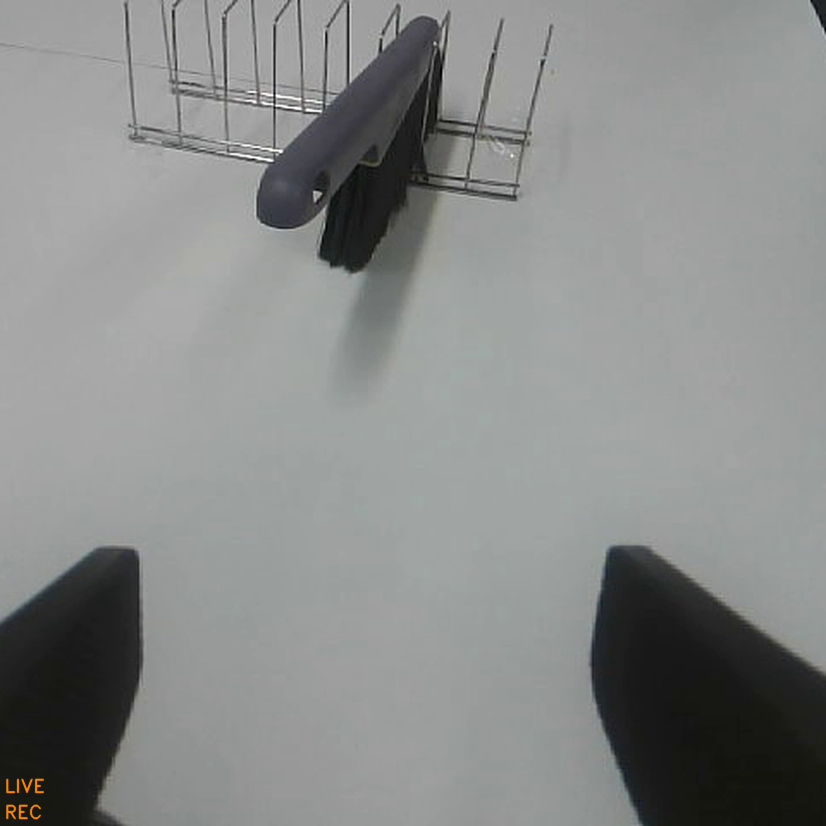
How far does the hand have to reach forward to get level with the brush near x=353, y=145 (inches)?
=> 14.3
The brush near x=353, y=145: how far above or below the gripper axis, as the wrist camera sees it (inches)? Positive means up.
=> 1.1
